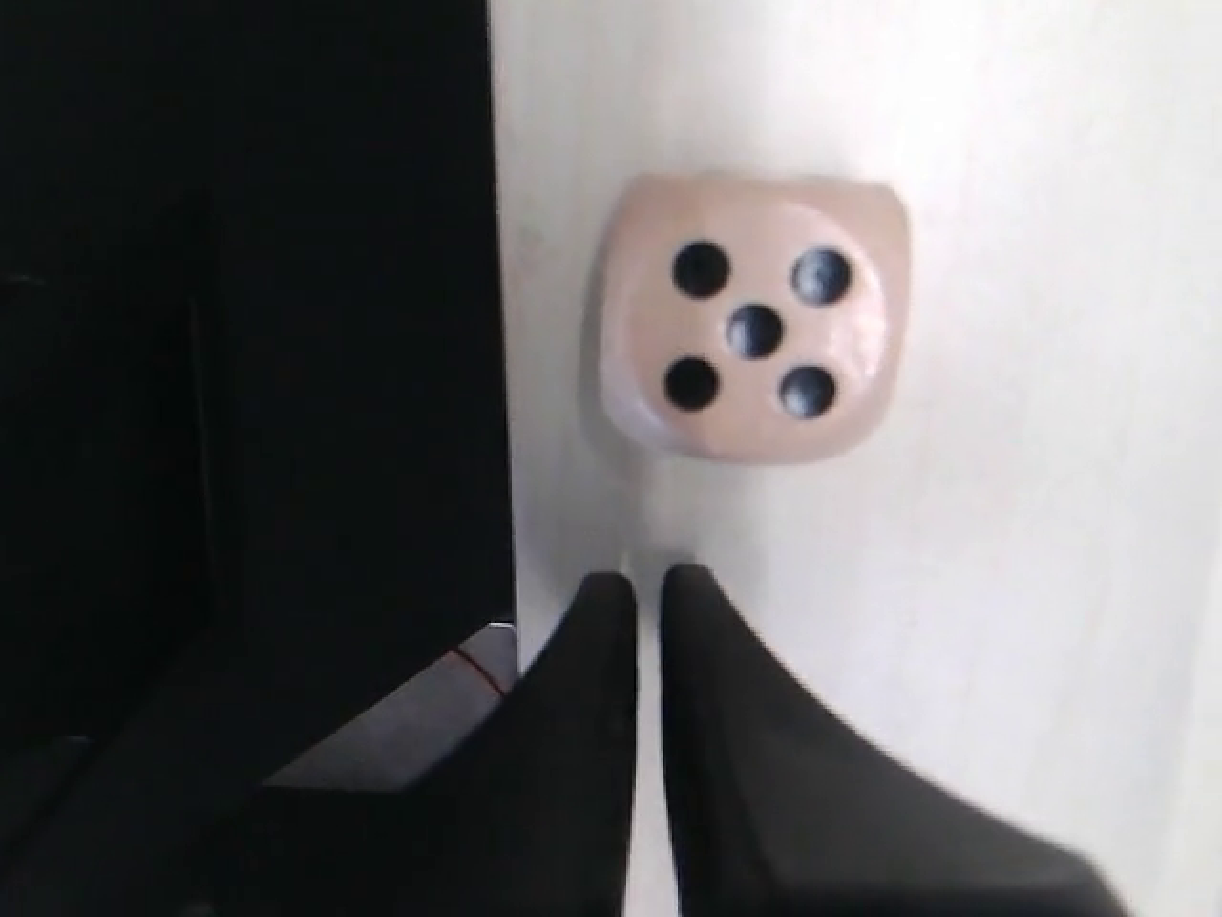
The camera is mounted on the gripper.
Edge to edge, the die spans 30 mm.
